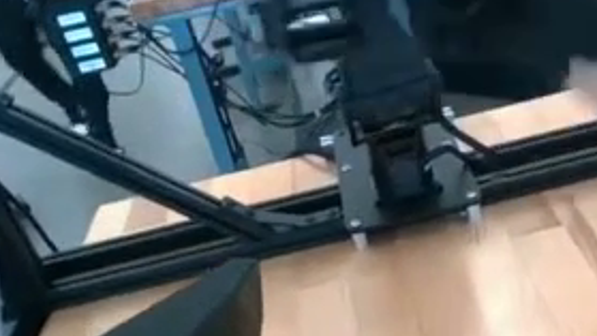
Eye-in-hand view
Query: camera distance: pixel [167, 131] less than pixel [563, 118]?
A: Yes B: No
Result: B
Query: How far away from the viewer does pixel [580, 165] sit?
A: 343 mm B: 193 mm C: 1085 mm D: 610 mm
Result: D
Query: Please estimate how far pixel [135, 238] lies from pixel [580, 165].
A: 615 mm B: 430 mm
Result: B
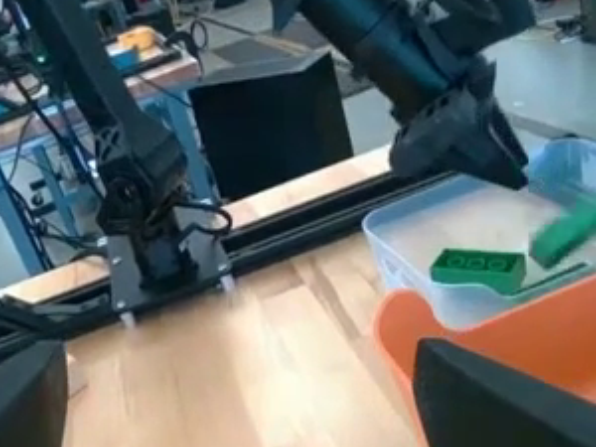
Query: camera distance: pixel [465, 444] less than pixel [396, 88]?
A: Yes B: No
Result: A
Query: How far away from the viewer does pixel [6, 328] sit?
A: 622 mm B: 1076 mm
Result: A
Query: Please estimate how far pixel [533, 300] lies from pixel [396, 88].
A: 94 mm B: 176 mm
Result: B
